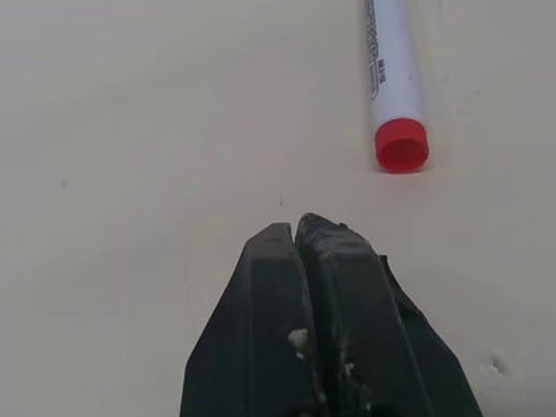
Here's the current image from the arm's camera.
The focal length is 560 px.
(1) How far away from the viewer does the surface at (308,321) sit? Give it in m. A rough figure will do.
Solution: The distance from the camera to the surface at (308,321) is 0.07 metres.
(2) How far off is the surface at (238,305) from whoever took this picture? Give it in m. A rough figure will do.
Solution: The camera sees the surface at (238,305) at a depth of 0.07 metres.
(3) Is the surface at (363,210) nearer to the camera than the surface at (324,60), or the other way round?
Solution: The nearer to the camera, of the surface at (324,60) and the surface at (363,210), is the surface at (363,210).
(4) Please tell me the depth of the surface at (380,80) as seen from the camera. Give it in m. A rough figure will do.
Solution: The camera is separated from the surface at (380,80) by 0.15 metres.
(5) depth of the surface at (377,162)
Give it in m. A rough figure will do.
Solution: The photo places the surface at (377,162) at a depth of 0.14 metres.
(6) What's the range from the camera to the surface at (221,346)? Give it in m. A rough figure will do.
Solution: The camera is separated from the surface at (221,346) by 0.07 metres.
